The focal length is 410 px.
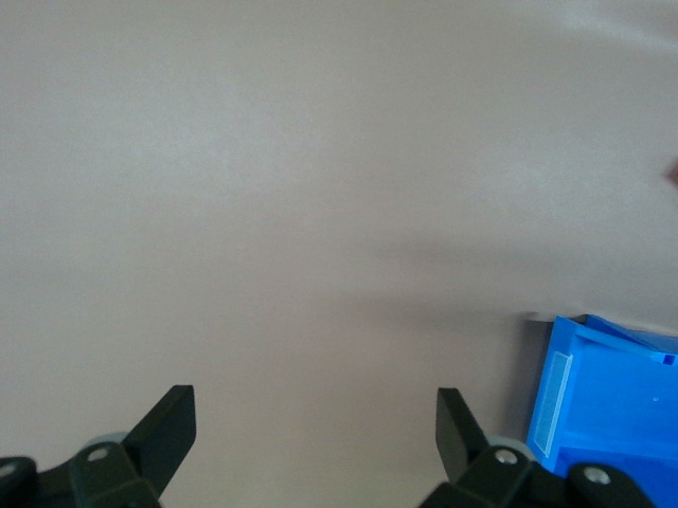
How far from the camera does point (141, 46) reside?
1.814 feet

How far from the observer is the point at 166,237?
596 millimetres

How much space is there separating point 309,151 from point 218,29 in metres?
0.202

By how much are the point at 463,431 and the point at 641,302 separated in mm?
650

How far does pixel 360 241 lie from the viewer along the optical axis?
1.971ft

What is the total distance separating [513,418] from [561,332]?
0.546 feet

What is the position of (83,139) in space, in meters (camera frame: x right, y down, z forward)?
(-0.365, -0.168, 0.573)

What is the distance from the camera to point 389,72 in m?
0.562

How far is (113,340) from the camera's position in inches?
24.35

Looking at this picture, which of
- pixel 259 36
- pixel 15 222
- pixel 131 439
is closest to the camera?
pixel 131 439

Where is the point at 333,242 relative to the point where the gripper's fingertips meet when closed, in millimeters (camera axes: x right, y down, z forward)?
(-3, -85, 436)

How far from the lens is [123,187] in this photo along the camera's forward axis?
0.584 metres

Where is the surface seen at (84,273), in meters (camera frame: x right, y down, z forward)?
(-0.382, 0.022, 0.603)

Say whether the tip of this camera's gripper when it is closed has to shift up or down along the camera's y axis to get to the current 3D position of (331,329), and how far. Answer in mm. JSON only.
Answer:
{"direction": "down", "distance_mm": 45}

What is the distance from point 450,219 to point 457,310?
0.451 ft

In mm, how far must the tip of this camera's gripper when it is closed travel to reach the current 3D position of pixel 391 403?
510

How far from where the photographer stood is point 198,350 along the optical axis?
623mm

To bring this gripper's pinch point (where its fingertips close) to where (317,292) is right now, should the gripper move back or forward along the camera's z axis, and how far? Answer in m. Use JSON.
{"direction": "forward", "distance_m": 0.447}

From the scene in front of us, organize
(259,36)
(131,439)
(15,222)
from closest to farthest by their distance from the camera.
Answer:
1. (131,439)
2. (259,36)
3. (15,222)

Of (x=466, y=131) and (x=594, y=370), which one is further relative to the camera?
(x=594, y=370)

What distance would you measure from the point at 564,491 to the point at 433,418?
0.587 meters

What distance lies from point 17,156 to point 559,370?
2.698 ft

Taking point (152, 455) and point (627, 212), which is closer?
point (152, 455)

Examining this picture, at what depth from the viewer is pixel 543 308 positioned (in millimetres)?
617

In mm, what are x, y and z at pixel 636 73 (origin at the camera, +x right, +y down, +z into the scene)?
(409, -258, 567)

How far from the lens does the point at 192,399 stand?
0.151 m

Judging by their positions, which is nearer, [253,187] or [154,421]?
[154,421]
